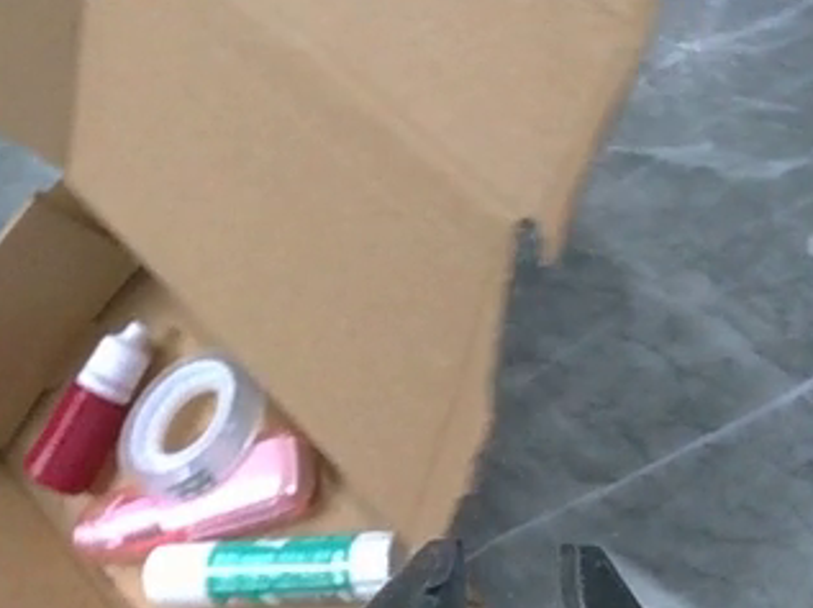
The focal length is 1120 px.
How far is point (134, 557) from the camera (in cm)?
34.5
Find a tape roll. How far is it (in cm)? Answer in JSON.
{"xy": [178, 473], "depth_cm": 32.6}
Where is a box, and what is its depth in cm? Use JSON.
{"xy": [283, 24], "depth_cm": 24.7}
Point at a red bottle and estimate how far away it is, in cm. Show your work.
Pixel: (70, 452)
Edges: (50, 487), (145, 326)
Size in the image = sqrt((145 - 50)^2 + (487 - 326)^2) = 187 px
Actual size: about 5.9 cm
Distance from the camera = focal length * actual size / size in the image = 1120 * 5.9 / 187 = 35.3 cm
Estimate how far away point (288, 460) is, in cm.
32.4
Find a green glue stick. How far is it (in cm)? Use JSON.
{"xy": [306, 568], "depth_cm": 30.6}
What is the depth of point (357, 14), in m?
0.232
